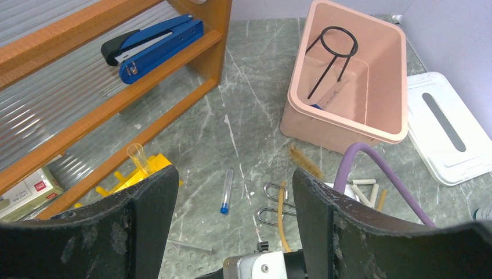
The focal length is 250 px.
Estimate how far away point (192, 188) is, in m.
0.467
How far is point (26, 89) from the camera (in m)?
0.337
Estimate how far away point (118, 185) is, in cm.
41.8
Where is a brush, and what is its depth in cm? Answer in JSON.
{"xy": [301, 160], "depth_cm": 50.8}
